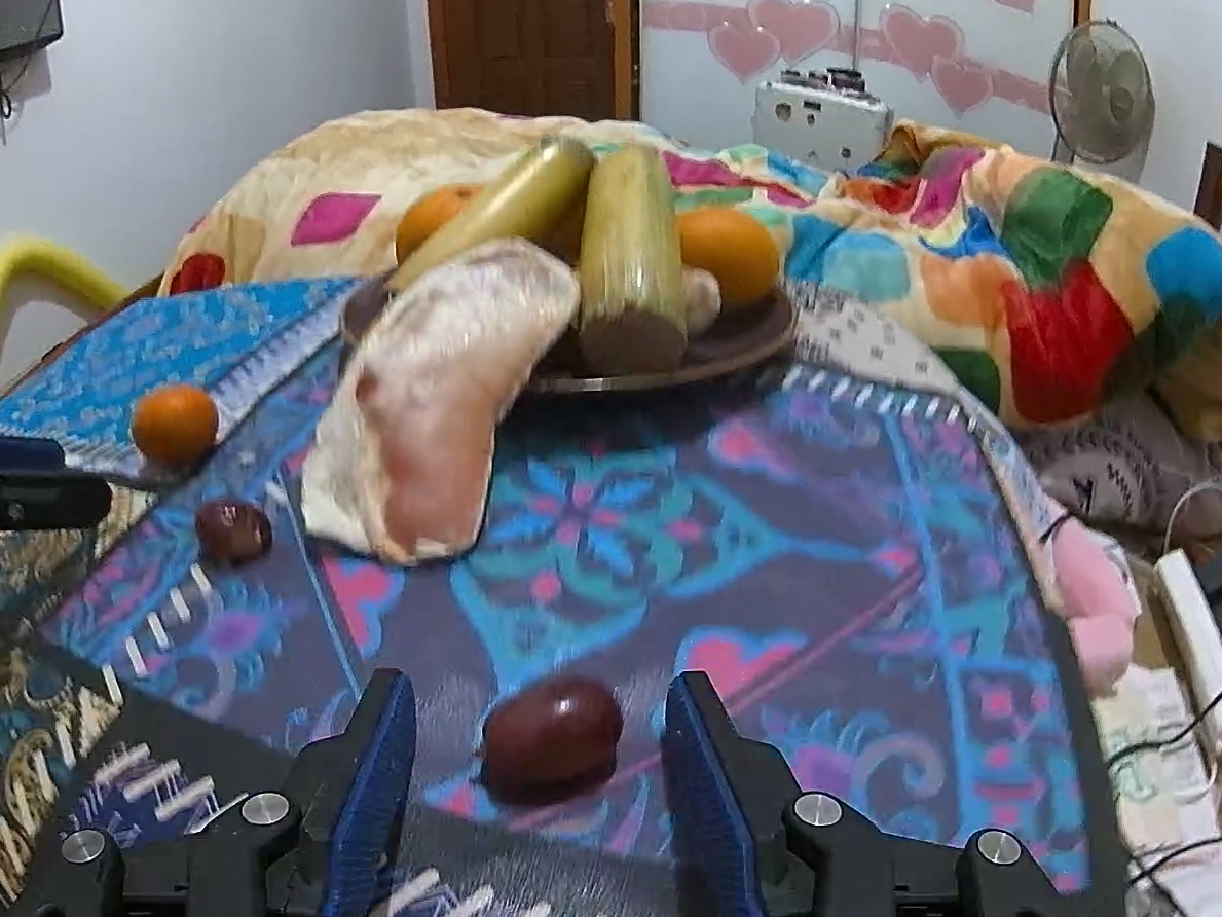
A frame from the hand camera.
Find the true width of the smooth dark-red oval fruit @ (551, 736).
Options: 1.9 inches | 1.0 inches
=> 1.0 inches
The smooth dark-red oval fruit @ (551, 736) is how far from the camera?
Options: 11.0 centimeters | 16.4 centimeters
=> 11.0 centimeters
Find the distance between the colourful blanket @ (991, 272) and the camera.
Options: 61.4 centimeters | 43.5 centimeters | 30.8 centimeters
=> 43.5 centimeters
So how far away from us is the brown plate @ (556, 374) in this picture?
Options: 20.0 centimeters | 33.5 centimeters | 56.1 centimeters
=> 20.0 centimeters
